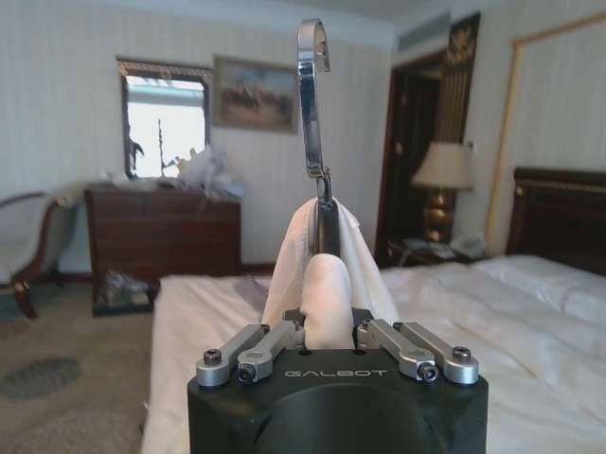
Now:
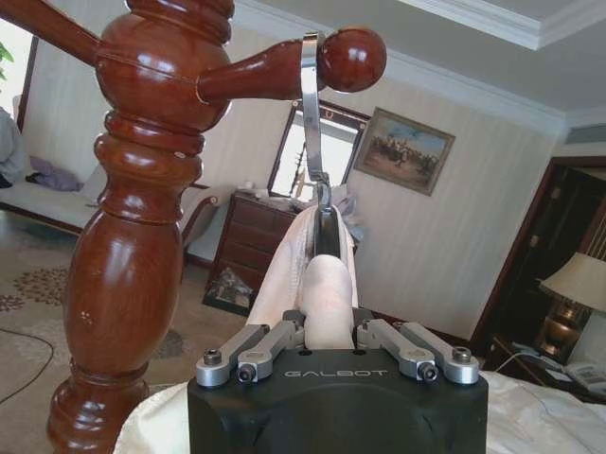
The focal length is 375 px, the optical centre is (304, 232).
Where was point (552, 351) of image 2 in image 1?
[436, 235]
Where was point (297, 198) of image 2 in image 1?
[163, 173]
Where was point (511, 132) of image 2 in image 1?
[351, 52]
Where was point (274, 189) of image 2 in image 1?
[133, 172]
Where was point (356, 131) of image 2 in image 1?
[202, 87]
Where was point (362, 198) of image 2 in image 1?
[229, 153]
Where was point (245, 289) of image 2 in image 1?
[139, 286]
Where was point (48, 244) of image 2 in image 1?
out of view
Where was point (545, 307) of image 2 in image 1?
[425, 204]
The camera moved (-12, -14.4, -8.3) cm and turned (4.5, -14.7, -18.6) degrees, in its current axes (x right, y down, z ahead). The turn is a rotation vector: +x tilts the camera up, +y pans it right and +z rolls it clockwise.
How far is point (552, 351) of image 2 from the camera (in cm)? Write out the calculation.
In image 1: (436, 235)
Lens distortion: small
Corrected for the turn = (436, 235) rotated by (-4.5, 14.7, 18.6) degrees = (543, 332)
Shift in y = 332 - 351 = -19 px
Pixels from centre = 332 - 232 = 100 px
Depth = (focal length * move down - pixels from centre * move ahead) / shift = (375 * (-14.4) - 100 * (-8.3)) / (-19) = (-5400 - (-830)) / (-19) = -4570 / (-19) = 240.5 cm
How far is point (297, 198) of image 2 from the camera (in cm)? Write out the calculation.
In image 1: (163, 173)
Lens distortion: small
Corrected for the turn = (163, 173) rotated by (-4.5, 14.7, 18.6) degrees = (284, 181)
Shift in y = 181 - 198 = -17 px
Pixels from centre = 181 - 232 = -51 px
Depth = (focal length * move down - pixels from centre * move ahead) / shift = (375 * (-14.4) - (-51) * (-8.3)) / (-17) = (-5400 - 423.3) / (-17) = -5823.3 / (-17) = 342.5 cm
